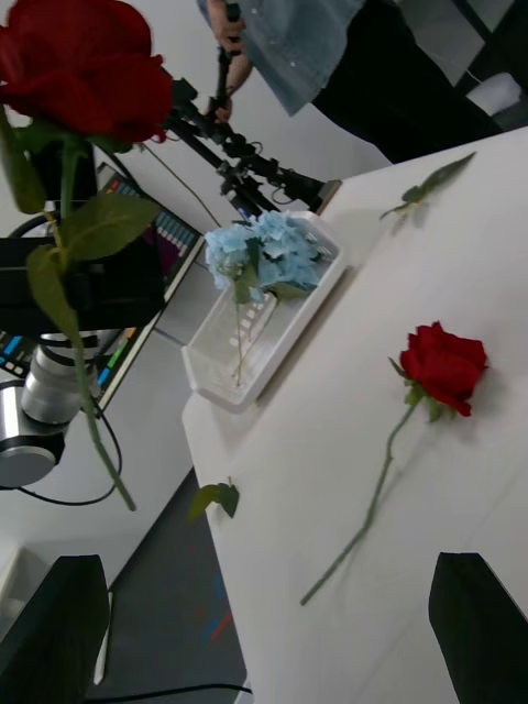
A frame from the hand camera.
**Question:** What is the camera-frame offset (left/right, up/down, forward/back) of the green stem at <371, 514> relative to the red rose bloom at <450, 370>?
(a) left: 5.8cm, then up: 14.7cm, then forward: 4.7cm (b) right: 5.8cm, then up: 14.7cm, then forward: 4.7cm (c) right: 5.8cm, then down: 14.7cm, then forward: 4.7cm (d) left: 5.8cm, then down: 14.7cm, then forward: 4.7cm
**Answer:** d

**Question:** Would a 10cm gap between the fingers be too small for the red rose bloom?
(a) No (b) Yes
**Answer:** a

